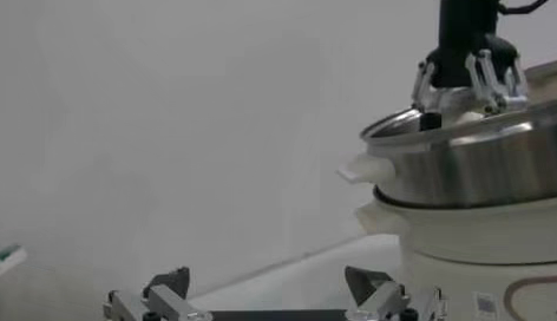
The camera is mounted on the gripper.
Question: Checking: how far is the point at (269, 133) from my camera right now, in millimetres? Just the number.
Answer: 713

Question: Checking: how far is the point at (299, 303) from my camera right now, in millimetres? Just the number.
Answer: 566

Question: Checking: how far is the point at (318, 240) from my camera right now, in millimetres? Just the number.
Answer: 741

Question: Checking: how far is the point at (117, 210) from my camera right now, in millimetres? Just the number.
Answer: 701

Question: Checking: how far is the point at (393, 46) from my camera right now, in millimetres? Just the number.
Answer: 719

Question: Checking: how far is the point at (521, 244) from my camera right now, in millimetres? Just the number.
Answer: 324

